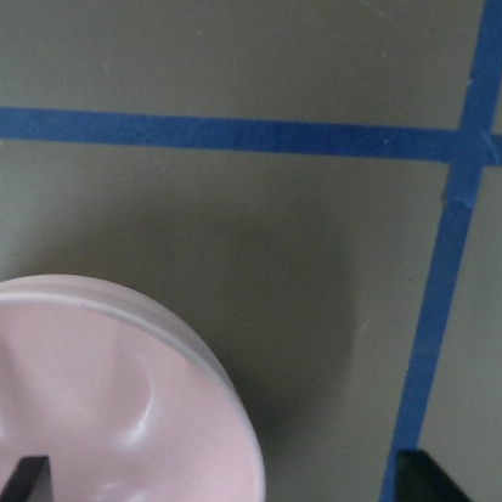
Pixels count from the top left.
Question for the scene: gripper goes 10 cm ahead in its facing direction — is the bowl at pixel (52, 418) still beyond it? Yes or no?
No
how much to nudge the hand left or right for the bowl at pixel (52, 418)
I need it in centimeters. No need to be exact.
Left by 6 cm
